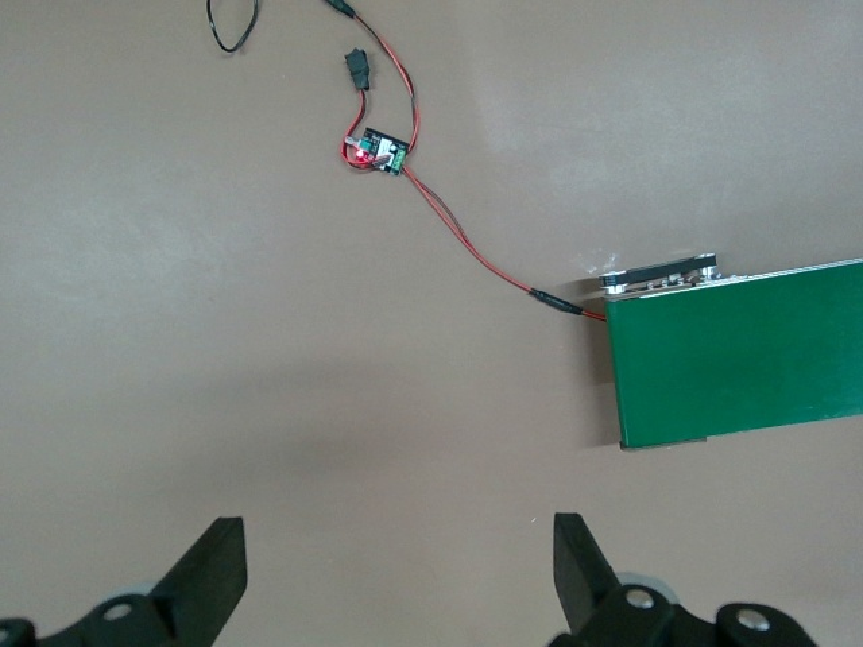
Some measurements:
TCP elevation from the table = 421 mm.
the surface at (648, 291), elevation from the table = 60 mm.
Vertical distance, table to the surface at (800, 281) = 72 mm.
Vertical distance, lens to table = 573 mm.
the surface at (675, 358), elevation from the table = 69 mm.
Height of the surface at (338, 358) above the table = 0 mm.
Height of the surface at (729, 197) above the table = 0 mm.
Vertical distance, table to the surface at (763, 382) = 74 mm.
